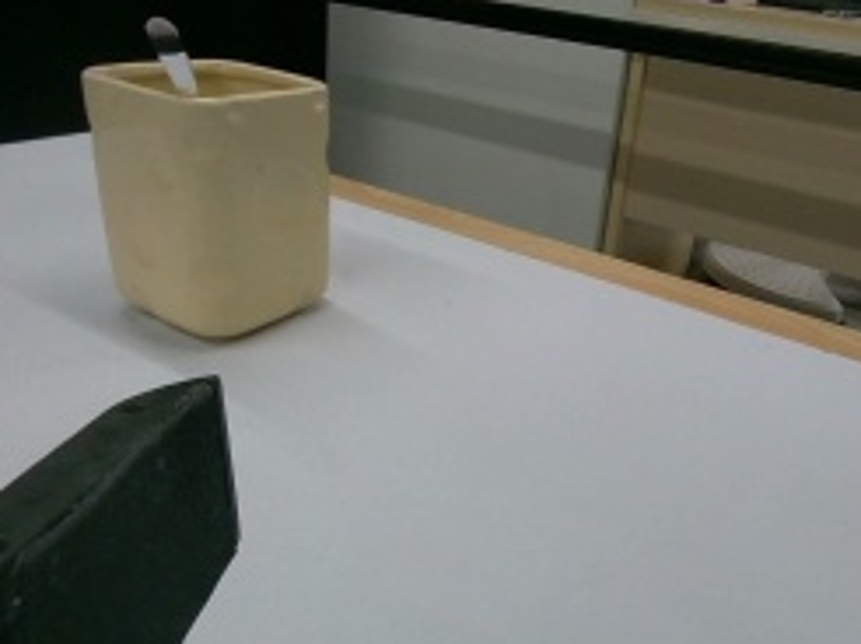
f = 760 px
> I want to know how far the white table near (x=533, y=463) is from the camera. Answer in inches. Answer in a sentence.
From where the picture was taken, the white table near (x=533, y=463) is about 11.4 in away.
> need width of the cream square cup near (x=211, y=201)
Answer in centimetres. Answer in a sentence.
The span of the cream square cup near (x=211, y=201) from edge to edge is 9.5 cm.
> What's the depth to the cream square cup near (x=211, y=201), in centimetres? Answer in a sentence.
The cream square cup near (x=211, y=201) has a depth from the camera of 30.7 cm.
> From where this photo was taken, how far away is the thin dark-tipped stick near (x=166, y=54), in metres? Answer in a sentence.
The depth of the thin dark-tipped stick near (x=166, y=54) is 0.276 m.
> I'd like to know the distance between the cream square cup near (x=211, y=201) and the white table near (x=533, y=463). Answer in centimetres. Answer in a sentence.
The vector from the cream square cup near (x=211, y=201) to the white table near (x=533, y=463) has a length of 16.7 cm.
